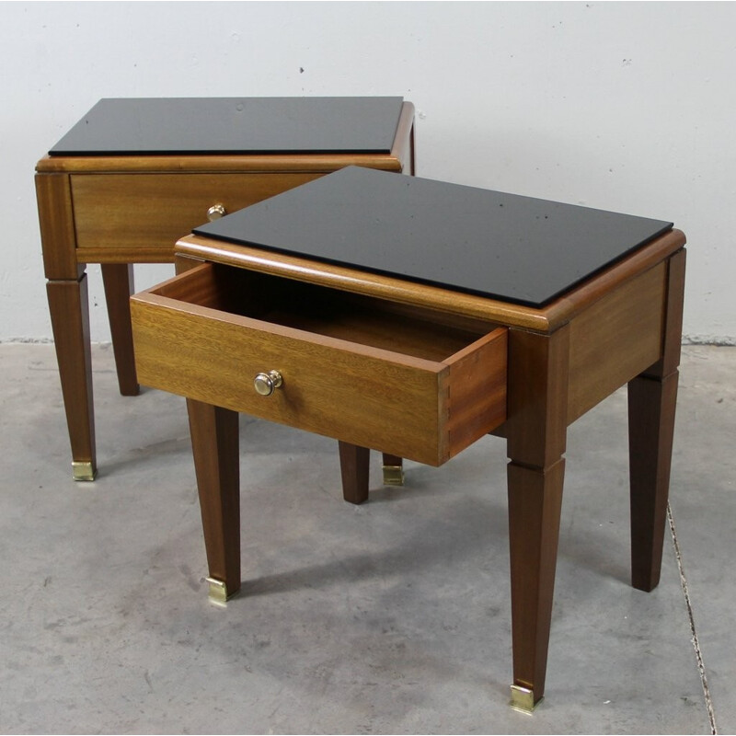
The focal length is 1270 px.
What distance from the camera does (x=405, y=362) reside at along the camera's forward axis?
1329 millimetres

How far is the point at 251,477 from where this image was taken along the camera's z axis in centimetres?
223

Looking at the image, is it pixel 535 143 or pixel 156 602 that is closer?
pixel 156 602

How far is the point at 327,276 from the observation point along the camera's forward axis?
1.50 m

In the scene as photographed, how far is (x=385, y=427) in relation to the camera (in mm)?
1381

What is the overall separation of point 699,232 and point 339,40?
2.79ft

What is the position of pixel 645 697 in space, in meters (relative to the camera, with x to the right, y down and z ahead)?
(0.36, 0.42, 1.64)

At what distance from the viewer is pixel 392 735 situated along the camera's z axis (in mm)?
1579

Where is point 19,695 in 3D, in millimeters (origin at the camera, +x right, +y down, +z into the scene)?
(-456, 428, 1665)

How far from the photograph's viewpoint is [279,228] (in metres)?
1.64

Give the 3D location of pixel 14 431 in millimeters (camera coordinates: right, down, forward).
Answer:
(-671, 121, 2410)

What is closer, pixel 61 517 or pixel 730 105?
pixel 61 517

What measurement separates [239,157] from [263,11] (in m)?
0.74

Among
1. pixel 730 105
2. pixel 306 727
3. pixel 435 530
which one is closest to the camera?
pixel 306 727

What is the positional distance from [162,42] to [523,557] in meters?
1.54

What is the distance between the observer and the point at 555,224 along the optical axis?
1.63 m

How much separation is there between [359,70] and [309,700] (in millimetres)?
1423

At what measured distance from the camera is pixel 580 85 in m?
2.58

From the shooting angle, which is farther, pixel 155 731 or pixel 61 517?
pixel 61 517

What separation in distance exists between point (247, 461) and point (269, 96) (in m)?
0.81

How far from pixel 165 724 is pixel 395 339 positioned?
569mm

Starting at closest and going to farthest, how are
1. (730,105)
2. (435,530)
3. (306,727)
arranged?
1. (306,727)
2. (435,530)
3. (730,105)

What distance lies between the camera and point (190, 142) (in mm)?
2002
